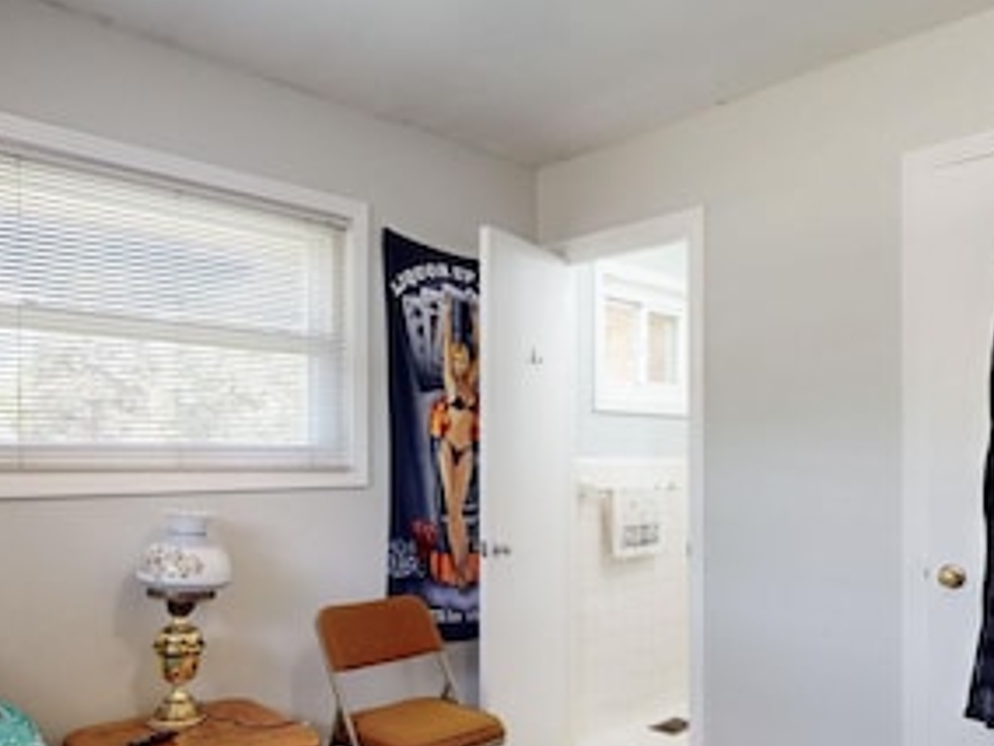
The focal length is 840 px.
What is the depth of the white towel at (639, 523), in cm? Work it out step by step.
Edges: (635, 488), (635, 558)
Actual size ≈ 33.1 cm
Size in the image = 558 − 488 = 70 px
Distance = focal length × actual size / size in the image = 840 × 33.1 / 70 = 397.2 cm
